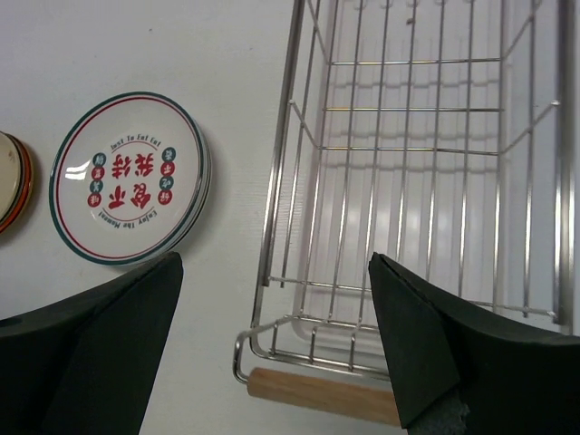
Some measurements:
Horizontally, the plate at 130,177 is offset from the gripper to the left.
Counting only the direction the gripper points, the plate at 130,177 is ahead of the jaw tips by 22cm.
